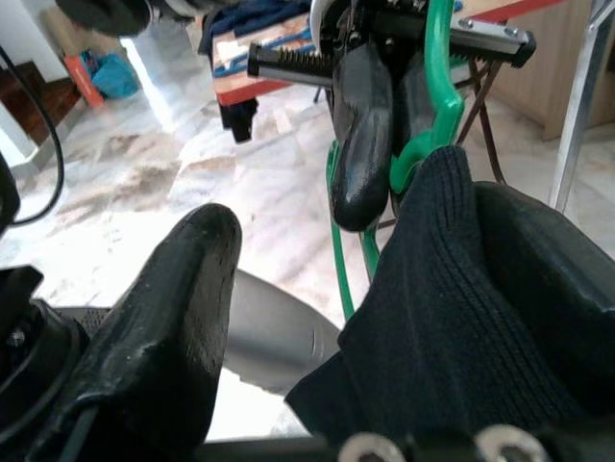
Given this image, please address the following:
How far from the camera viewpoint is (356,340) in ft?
0.356

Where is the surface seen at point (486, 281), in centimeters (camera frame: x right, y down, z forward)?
(3.2, 1.0, 7.1)

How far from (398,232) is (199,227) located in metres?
0.043

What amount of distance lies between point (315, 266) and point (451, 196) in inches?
38.60

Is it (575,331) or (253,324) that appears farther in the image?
(253,324)

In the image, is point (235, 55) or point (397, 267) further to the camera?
point (235, 55)

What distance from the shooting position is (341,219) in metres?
0.105

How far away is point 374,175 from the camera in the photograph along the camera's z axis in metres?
0.104

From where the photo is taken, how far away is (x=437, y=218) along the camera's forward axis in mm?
78

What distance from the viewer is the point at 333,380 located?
4.98 inches

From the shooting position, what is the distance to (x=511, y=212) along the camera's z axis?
0.076 m

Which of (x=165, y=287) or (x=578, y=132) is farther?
(x=578, y=132)

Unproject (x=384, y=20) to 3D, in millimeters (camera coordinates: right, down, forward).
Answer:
(26, -73, 140)

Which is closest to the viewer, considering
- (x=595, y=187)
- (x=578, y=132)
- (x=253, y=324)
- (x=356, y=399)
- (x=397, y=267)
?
(x=397, y=267)

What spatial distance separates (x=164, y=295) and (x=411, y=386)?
5.3cm

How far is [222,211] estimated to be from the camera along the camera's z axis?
95 millimetres

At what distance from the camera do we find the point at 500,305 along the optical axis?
0.068m

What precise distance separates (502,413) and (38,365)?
0.250 meters

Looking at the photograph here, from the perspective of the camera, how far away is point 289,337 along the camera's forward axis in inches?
14.00

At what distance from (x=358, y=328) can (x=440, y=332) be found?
0.119 feet

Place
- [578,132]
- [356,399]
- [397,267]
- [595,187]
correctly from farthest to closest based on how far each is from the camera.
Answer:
[595,187], [578,132], [356,399], [397,267]

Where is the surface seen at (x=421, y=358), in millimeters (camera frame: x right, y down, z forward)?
(22, 26, 76)
